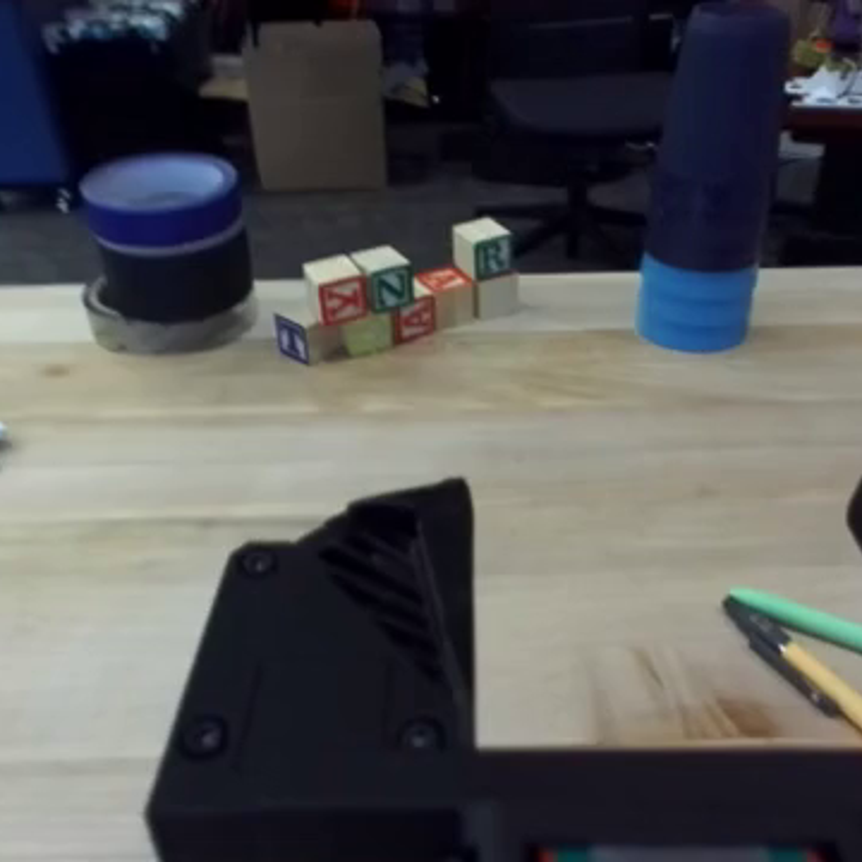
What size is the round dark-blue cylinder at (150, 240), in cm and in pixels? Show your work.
True span ≈ 8.8 cm
Opposite edges: (99, 247), (243, 228)
Span in pixels = sqrt((243 - 99)^2 + (247 - 228)^2) = 145 px
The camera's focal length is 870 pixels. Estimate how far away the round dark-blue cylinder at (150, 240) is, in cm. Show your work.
Depth = focal length * true span / span in pixels = 870 * 8.8 / 145 = 52.8 cm
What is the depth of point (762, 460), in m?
0.476
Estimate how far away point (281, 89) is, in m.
2.962
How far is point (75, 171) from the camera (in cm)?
309.8
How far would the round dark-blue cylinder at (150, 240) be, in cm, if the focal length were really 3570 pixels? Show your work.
Depth = focal length * true span / span in pixels = 3570 * 8.8 / 145 = 216.7 cm
